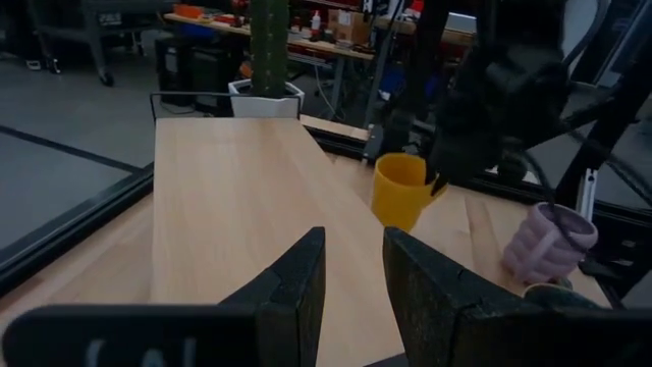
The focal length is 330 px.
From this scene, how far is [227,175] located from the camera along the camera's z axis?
334 mm

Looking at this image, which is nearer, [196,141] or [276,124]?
[196,141]

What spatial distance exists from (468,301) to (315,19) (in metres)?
3.260

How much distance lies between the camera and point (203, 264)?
9.09 inches

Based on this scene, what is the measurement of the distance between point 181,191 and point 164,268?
3.74 inches

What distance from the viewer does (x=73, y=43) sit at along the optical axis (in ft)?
10.848

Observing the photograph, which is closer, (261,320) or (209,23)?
(261,320)

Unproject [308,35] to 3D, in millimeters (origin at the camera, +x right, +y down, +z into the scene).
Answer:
(-183, -1392, 3028)

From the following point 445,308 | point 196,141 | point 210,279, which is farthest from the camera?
point 196,141

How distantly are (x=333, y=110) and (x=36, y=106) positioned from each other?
2.474 m

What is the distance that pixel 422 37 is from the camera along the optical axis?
0.573 m

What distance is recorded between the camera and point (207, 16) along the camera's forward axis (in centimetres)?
297.8

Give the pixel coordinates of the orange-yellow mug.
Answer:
(399, 191)

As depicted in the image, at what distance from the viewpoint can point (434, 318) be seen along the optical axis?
6.7 cm

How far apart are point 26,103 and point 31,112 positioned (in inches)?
7.99

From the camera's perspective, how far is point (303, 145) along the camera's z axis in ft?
1.404

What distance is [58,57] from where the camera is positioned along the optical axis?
3287 mm

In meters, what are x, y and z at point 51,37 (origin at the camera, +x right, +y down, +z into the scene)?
(-2.601, -1.403, 3.073)
